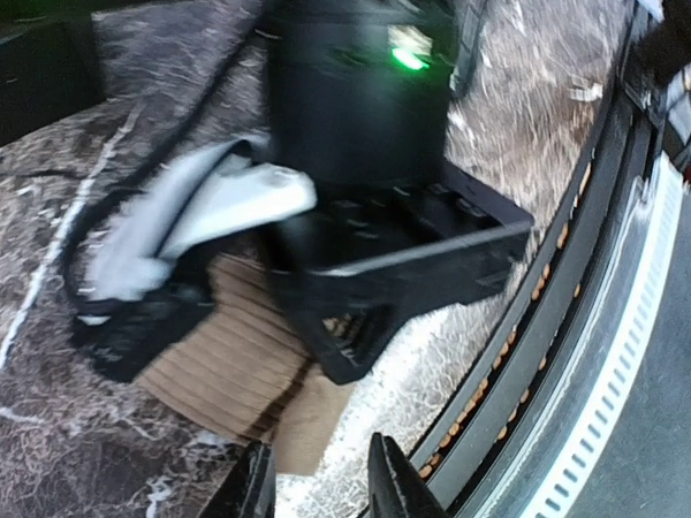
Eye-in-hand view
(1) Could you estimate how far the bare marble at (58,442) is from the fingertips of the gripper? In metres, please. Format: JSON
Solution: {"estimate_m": 0.157}
